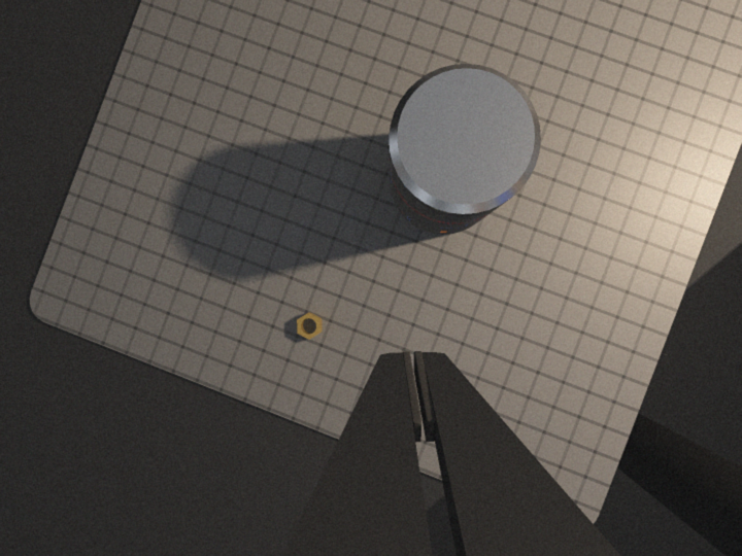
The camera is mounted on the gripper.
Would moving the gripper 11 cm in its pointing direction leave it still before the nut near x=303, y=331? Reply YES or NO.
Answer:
YES.
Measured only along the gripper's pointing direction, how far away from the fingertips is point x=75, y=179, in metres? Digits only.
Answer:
0.265
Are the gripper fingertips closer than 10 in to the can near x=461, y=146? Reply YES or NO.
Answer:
YES.
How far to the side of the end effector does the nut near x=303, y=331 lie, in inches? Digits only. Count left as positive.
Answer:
2.1
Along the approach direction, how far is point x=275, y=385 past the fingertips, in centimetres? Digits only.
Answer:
19.9
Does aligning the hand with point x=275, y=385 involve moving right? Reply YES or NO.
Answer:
NO.
